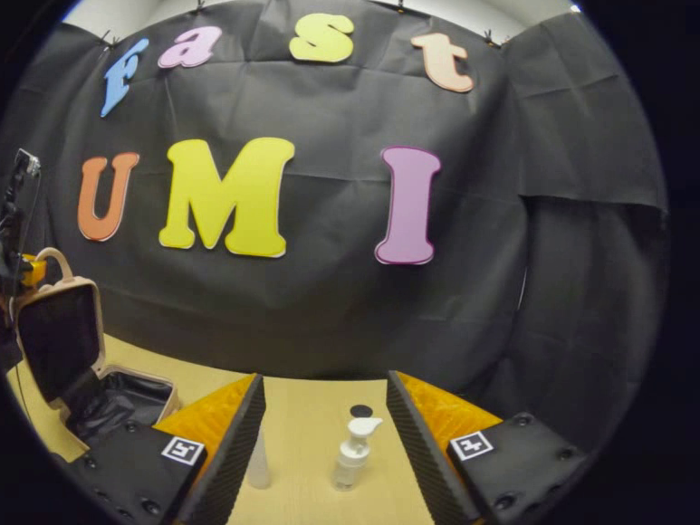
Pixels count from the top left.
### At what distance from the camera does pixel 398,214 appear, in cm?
71.5 cm.

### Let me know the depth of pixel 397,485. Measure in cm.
38.3 cm.

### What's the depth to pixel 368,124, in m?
0.683 m.

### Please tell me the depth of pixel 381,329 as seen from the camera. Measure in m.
0.776 m.

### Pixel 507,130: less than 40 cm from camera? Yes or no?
No.

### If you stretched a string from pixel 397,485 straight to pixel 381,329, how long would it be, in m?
0.468 m.

